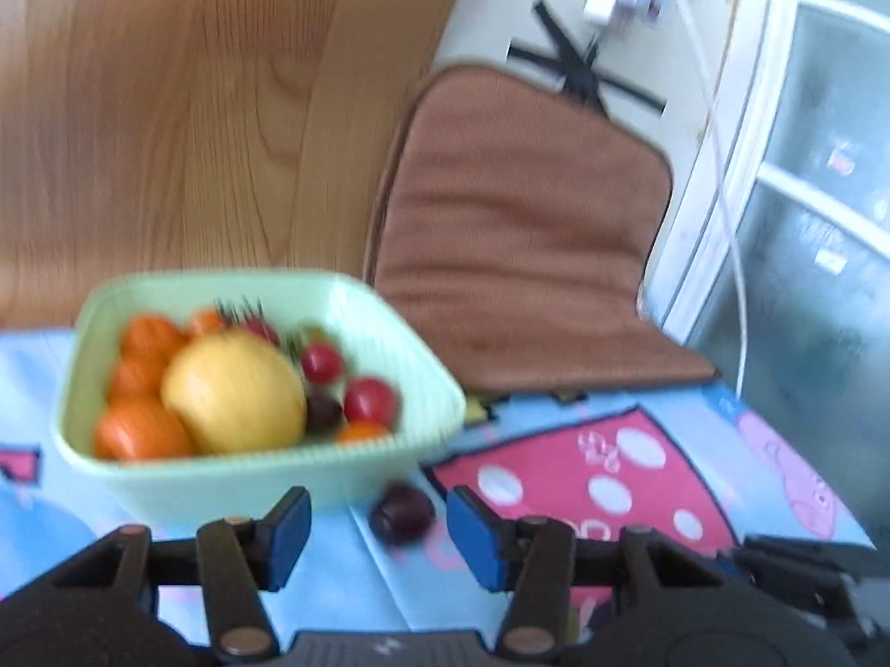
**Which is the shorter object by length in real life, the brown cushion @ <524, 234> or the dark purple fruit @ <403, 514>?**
the dark purple fruit

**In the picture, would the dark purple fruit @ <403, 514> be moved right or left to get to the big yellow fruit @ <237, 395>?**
left

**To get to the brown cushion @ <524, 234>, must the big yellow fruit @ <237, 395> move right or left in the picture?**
right

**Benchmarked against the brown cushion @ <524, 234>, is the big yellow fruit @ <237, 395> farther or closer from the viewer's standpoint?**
closer

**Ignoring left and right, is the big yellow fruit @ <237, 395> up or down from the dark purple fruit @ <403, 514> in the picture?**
up

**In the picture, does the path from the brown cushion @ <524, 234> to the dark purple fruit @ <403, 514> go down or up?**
down

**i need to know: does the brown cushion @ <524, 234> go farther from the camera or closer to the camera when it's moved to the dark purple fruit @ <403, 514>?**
closer

